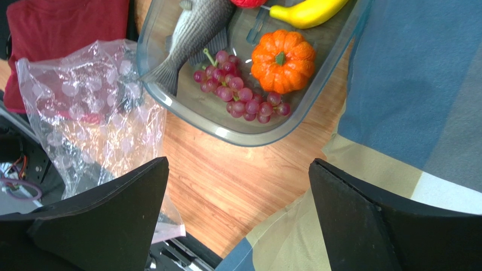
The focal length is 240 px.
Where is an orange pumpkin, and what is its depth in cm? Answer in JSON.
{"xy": [283, 55], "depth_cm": 28.9}
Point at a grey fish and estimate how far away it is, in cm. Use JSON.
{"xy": [205, 17], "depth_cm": 33.8}
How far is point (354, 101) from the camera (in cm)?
24.2
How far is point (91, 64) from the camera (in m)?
0.385
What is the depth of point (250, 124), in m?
0.338
